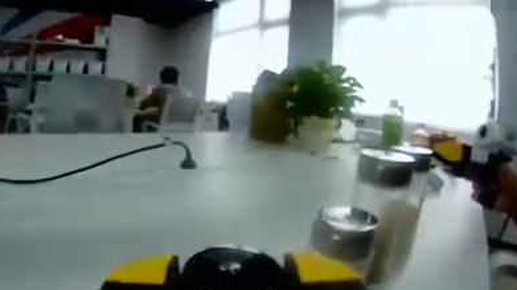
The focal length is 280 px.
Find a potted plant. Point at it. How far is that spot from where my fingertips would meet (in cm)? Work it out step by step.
Where the fingertips would meet: pixel (227, 240), depth ≈ 12.4 cm
Potted plant: pixel (321, 98), depth ≈ 104.8 cm
Forward = object depth − fingertip depth = 104.8 − 12.4 = 92.4 cm
Right of the fingertips ≈ 35.3 cm
Down from the fingertips ≈ -19.1 cm
Distance = √(forward² + right² + down²) = √(92.4² + 35.3² + (-19.1)²) = 100.7 cm
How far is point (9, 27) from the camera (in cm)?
341.9
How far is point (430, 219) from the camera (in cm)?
36.3
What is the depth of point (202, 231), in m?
0.317
